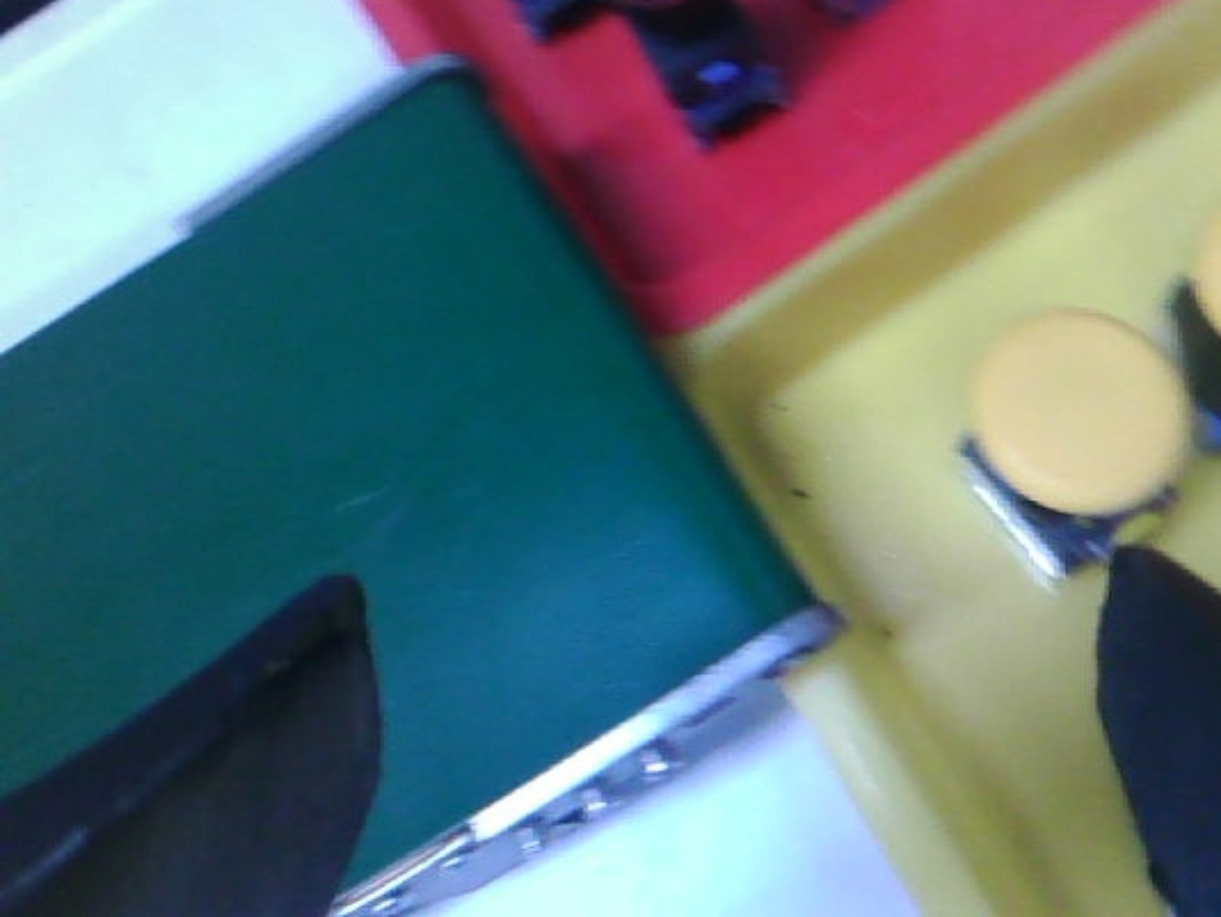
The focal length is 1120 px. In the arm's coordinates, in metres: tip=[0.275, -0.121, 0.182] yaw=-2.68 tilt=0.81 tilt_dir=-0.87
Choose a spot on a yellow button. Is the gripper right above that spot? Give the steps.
Yellow button: pixel (1080, 408)
Spot straight below the gripper: (905, 745)
Offset right in the picture ≈ 0.044 m
Offset up in the picture ≈ 0.055 m
Picture right, in the arm's axes = (cos(yaw), sin(yaw)) = (cos(-2.68), sin(-2.68)) = (-0.895, -0.445)
Picture up, in the arm's axes = (-sin(yaw), cos(yaw)) = (0.445, -0.895)
Move = offset right * picture right + offset up * picture up = 0.044 * (-0.895, -0.445) + 0.055 * (0.445, -0.895) = (-0.015, -0.069) m
New position = tip + move = (0.275, -0.121) + (-0.015, -0.069) = (0.260, -0.190) m
Length of the move = sqrt((-0.015)^2 + (-0.069)^2) = 0.071 m
Lined up (within 0.02 m)? 0.071 >= 0.02, so no
